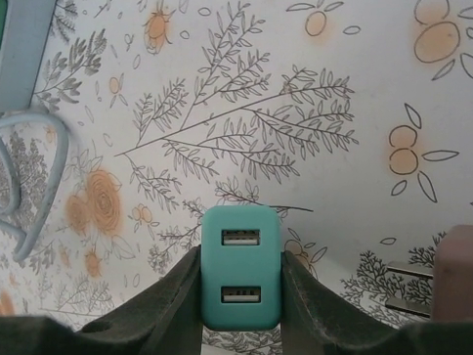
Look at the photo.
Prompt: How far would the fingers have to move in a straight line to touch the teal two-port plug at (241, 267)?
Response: Approximately 1.1 in.

